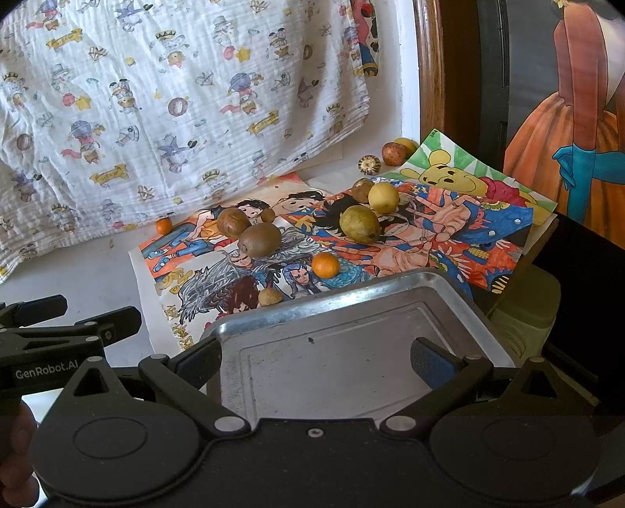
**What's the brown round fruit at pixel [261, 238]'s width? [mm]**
64 millimeters

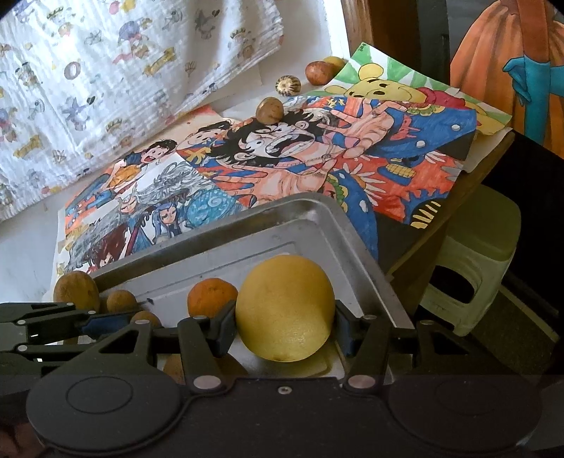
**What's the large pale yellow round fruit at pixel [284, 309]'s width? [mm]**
45 millimeters

